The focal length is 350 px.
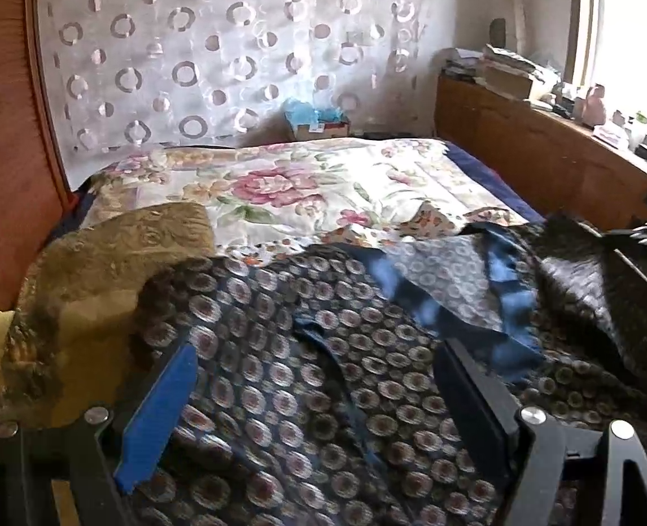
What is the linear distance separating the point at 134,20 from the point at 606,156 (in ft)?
7.614

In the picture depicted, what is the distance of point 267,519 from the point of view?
0.397 feet

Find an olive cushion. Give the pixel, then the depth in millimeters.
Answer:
[108, 271], 235 millimeters

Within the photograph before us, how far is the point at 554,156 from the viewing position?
133.0 centimetres

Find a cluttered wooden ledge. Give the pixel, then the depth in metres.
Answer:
(537, 140), 1.401 metres

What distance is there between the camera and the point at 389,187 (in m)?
1.064

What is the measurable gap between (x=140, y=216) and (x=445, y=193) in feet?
3.170

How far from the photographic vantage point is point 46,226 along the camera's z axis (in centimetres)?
76.9

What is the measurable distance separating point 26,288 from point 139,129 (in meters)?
1.801

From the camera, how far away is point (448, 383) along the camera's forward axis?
95 millimetres

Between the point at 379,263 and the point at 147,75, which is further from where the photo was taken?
the point at 147,75

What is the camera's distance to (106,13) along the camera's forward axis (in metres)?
1.209

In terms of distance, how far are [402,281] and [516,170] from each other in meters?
1.658

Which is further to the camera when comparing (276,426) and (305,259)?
(305,259)

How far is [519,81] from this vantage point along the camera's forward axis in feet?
4.641

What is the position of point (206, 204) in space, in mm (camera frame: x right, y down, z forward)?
(-328, -163, 935)

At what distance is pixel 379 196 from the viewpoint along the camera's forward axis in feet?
3.302

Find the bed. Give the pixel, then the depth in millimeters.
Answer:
[299, 191], 1011 millimeters

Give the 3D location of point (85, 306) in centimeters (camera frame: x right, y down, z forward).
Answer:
(-17.1, 3.2, 20.8)
